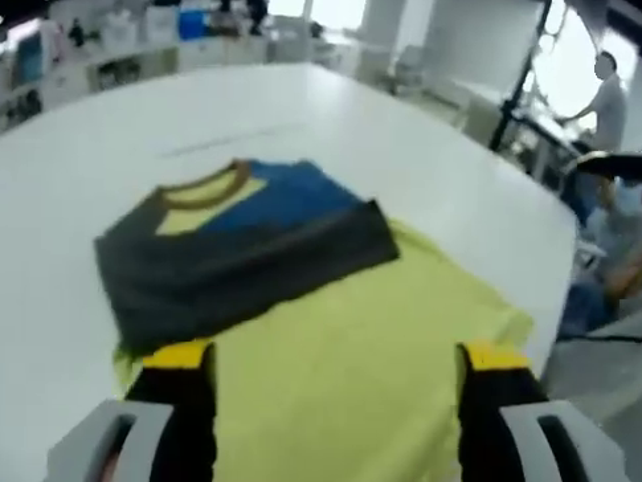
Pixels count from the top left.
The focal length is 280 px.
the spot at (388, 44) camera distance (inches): 132.8
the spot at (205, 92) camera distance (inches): 25.2
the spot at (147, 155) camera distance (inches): 15.3
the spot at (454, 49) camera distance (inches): 134.6
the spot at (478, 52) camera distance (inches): 126.0
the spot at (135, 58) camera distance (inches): 115.6
